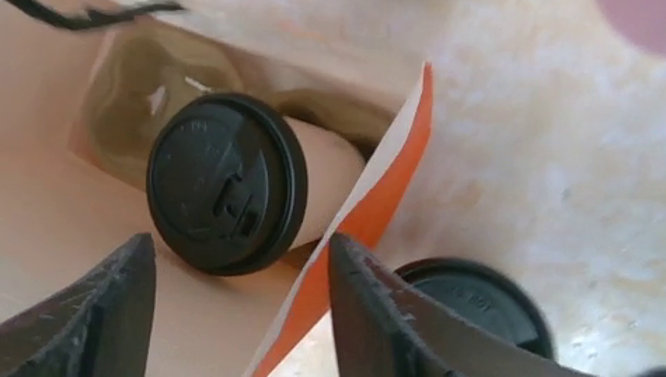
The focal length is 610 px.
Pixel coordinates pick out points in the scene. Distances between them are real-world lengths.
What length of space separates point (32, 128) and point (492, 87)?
29.3 centimetres

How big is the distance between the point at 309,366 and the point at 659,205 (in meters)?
0.240

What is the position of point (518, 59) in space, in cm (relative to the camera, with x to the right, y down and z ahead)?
(11.9, -8.5, 40.9)

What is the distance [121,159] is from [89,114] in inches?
1.45

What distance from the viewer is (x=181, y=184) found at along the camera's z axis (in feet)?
0.931

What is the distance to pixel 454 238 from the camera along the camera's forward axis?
40.7 centimetres

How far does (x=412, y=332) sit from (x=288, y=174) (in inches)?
7.43

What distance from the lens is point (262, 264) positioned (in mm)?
277

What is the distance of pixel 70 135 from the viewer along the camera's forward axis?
38.2 cm

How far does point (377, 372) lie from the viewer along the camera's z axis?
9.6 cm

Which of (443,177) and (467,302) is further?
(443,177)

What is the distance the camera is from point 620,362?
385mm

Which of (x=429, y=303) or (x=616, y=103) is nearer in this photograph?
(x=429, y=303)

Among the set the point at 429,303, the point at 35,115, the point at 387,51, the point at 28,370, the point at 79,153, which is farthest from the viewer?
the point at 387,51

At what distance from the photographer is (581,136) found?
1.309 feet

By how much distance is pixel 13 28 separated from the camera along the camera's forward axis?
294 millimetres

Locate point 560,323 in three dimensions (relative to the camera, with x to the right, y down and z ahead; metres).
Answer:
(0.137, 0.082, 0.392)

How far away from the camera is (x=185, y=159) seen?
0.930 feet

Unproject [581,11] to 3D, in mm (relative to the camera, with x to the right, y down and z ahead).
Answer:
(158, -114, 405)

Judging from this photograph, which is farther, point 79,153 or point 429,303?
point 79,153

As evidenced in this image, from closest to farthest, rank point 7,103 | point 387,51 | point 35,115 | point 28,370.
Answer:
point 28,370 → point 7,103 → point 35,115 → point 387,51

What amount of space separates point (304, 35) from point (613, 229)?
0.233m
